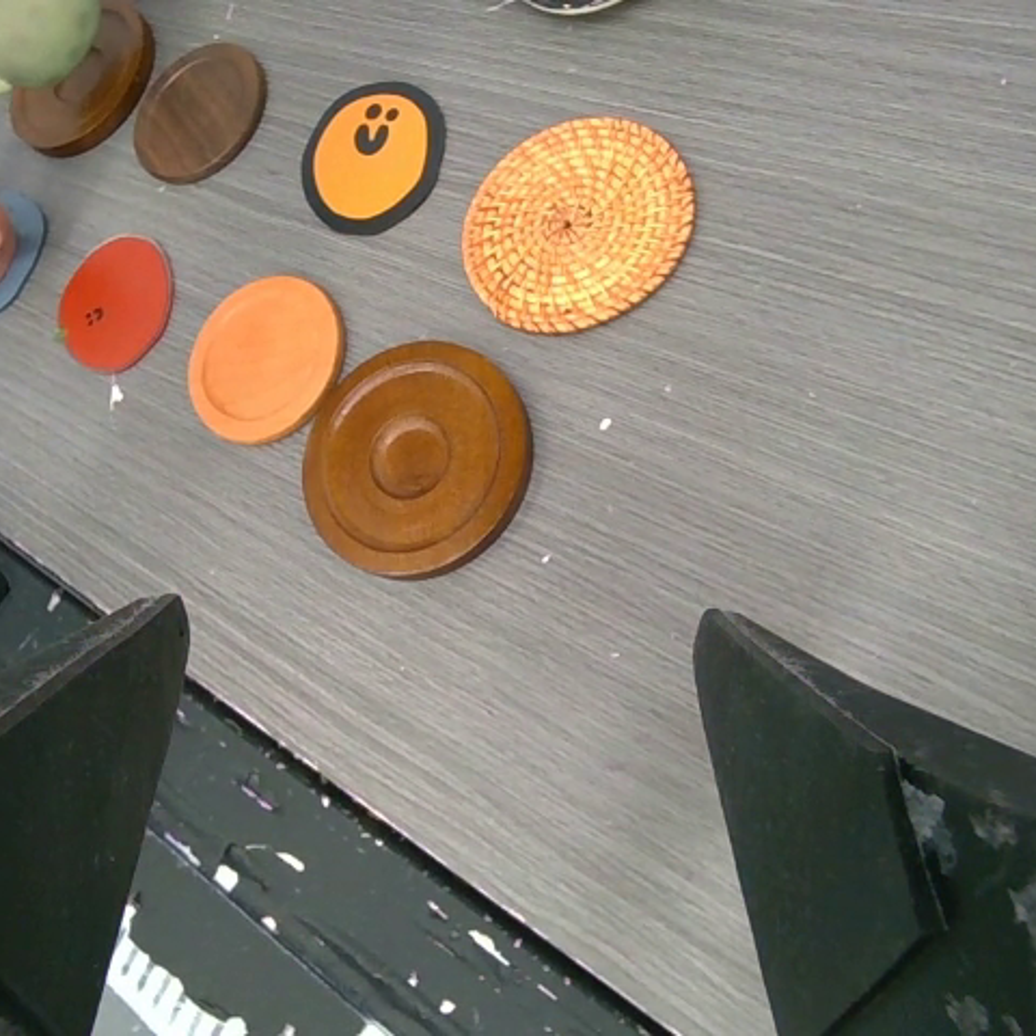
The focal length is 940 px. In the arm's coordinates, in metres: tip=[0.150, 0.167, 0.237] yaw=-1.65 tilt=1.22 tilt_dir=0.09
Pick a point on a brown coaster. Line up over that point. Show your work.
Brown coaster: pixel (421, 441)
Spot straight below the gripper: (690, 732)
Offset right in the picture ≈ -0.109 m
Offset up in the picture ≈ 0.130 m
Picture right, in the arm's axes = (cos(yaw), sin(yaw)) = (cos(-1.65), sin(-1.65)) = (-0.079, -0.997)
Picture up, in the arm's axes = (-sin(yaw), cos(yaw)) = (0.997, -0.079)
Move = offset right * picture right + offset up * picture up = -0.109 * (-0.079, -0.997) + 0.130 * (0.997, -0.079) = (0.138, 0.098) m
Target = tip + move = (0.150, 0.167) + (0.138, 0.098) = (0.288, 0.265) m
Distance to move = sqrt(0.138^2 + 0.098^2) = 0.169 m
Lined up before moving (within 0.02 m)? 0.169 >= 0.02, so no
